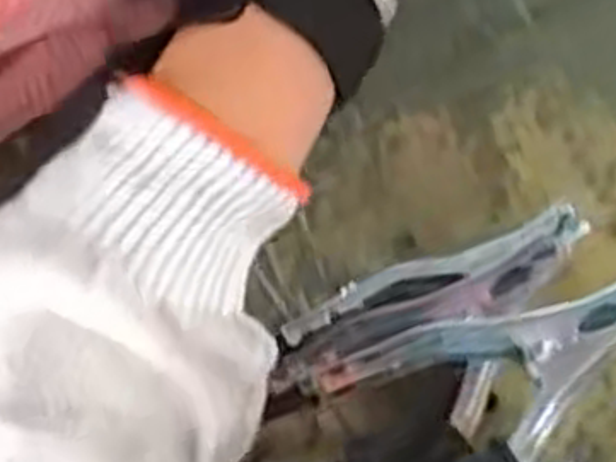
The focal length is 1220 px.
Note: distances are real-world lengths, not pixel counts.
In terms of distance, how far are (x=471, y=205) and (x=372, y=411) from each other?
10.0cm

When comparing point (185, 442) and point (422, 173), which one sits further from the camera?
point (422, 173)

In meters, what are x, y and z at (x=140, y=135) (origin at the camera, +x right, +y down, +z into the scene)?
(-0.043, -0.024, 0.308)

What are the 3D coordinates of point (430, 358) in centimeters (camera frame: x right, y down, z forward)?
(4.5, 4.7, 45.2)

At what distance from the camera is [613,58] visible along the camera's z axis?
0.544 meters

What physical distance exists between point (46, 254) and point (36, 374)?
0.030m

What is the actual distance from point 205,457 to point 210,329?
0.112 ft

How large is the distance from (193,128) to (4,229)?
5.6 cm

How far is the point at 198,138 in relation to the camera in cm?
30.8

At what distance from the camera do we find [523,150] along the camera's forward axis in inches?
20.69

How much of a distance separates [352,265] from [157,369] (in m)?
0.211

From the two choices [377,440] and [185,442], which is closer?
[185,442]

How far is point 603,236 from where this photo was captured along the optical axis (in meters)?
0.519

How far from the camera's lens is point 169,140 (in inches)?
12.06

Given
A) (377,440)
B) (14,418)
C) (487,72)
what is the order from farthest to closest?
1. (487,72)
2. (377,440)
3. (14,418)

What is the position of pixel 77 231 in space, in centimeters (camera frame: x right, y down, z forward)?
(-5.8, 0.0, 30.4)

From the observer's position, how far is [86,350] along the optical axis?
29.4 centimetres

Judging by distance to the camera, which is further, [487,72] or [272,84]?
[487,72]

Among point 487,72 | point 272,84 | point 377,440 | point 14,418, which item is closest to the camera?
point 14,418

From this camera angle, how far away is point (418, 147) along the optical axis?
52.7 cm

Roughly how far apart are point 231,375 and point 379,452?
0.176 metres

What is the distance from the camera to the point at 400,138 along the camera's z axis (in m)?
0.528

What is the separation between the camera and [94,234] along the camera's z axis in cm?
30.2
